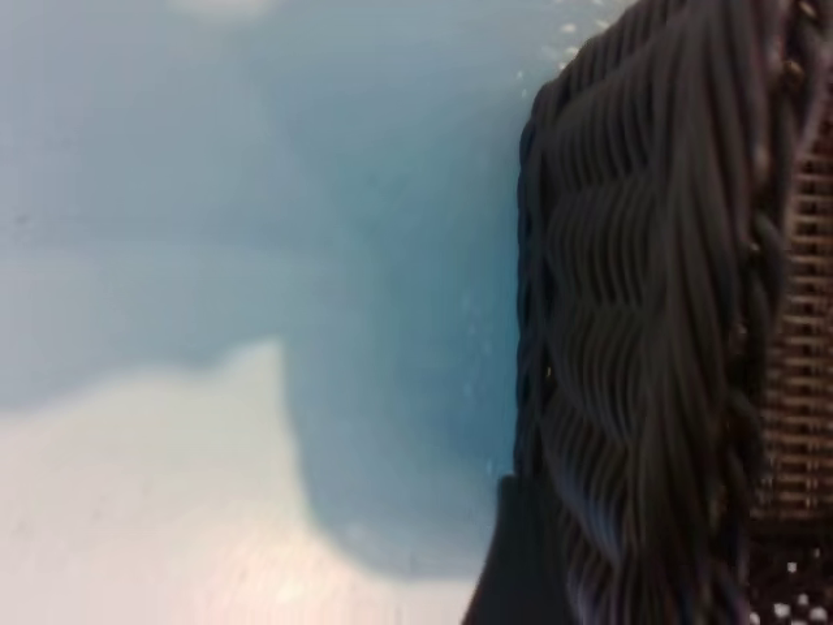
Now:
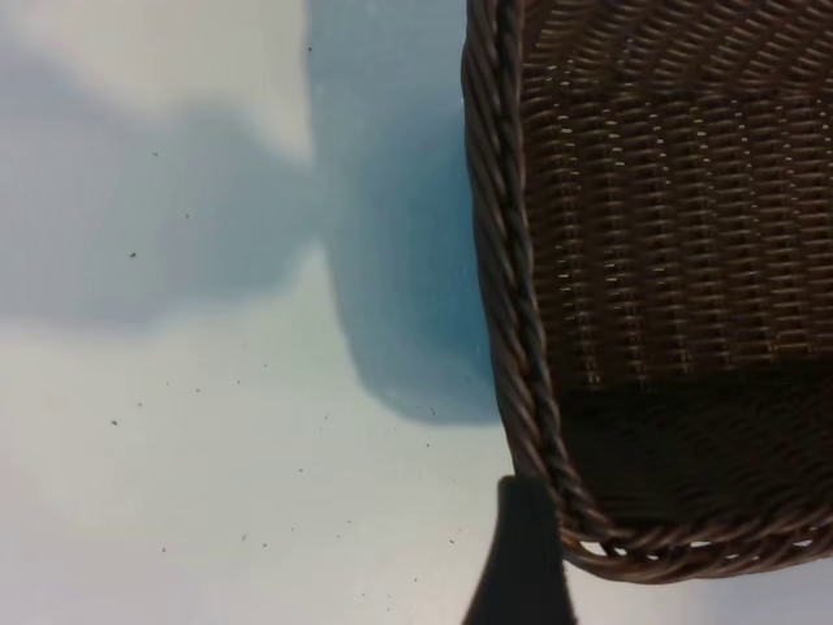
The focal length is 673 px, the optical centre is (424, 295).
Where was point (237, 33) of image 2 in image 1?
out of view
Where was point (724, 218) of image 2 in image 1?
out of view
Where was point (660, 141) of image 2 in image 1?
out of view
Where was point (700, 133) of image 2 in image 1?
out of view
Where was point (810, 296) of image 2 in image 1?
out of view
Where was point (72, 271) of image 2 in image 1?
out of view
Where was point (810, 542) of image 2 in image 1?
out of view
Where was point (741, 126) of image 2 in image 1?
out of view
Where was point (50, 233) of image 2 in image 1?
out of view
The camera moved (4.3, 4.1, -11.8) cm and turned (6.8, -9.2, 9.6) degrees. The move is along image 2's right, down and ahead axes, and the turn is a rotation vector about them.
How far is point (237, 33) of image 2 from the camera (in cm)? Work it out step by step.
Match in image 1: out of view, so can't triangulate
Estimated depth ≈ 14.7 cm
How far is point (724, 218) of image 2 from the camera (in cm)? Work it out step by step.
Match in image 1: out of view, so can't triangulate
Estimated depth ≈ 15.9 cm
